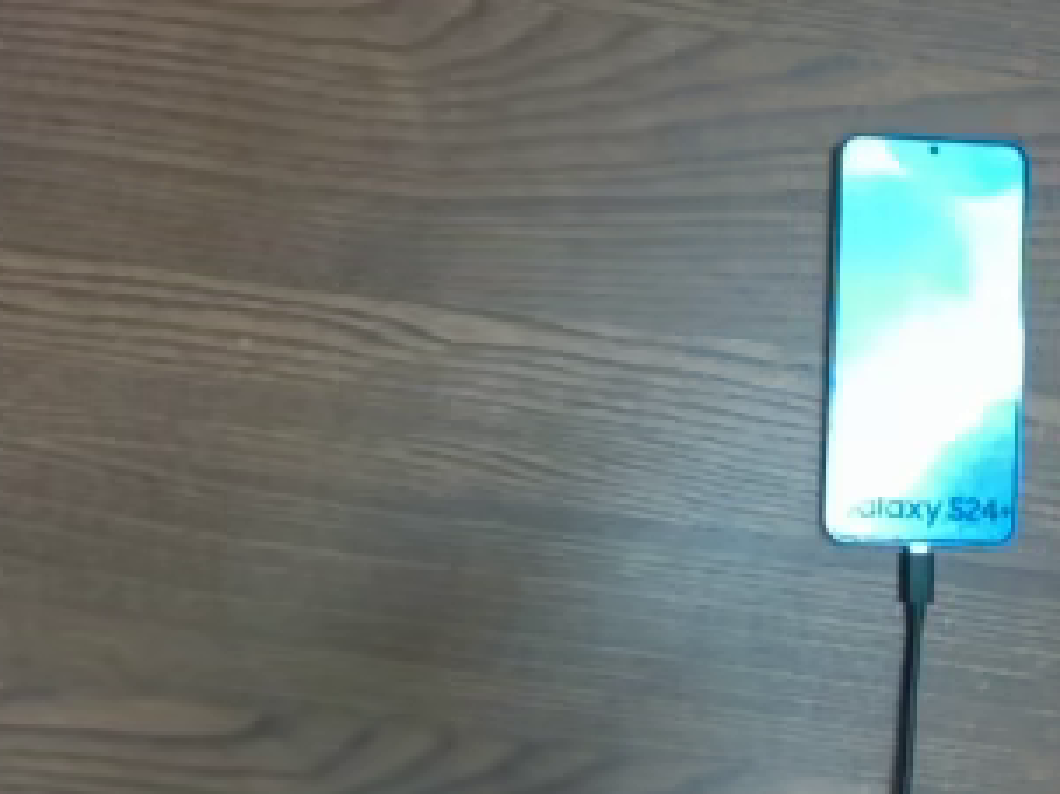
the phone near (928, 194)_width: 7.5 centimetres.
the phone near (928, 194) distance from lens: 43.9 centimetres.
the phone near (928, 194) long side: 15.6 centimetres.
